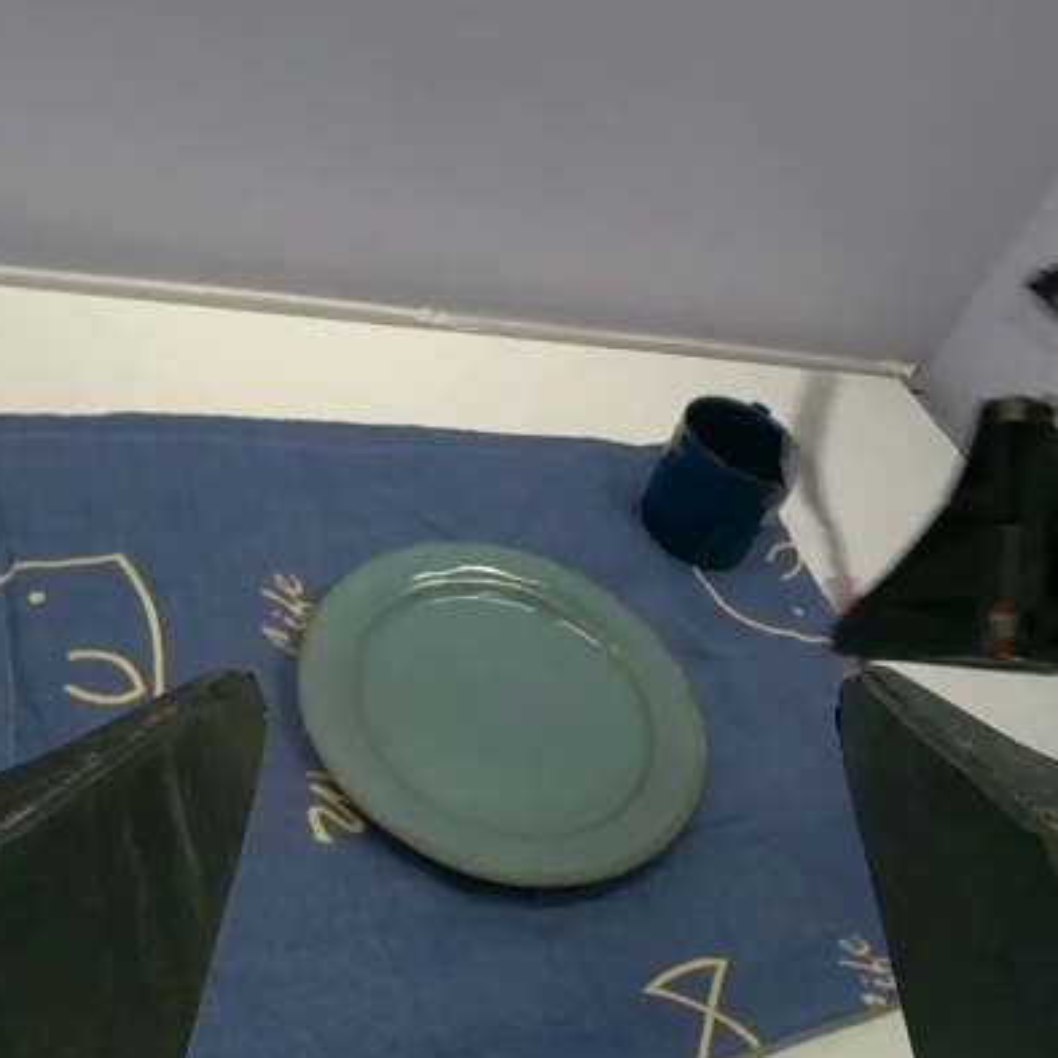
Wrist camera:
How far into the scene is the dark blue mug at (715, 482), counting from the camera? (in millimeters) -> 666 mm
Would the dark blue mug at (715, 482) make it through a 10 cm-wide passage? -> yes
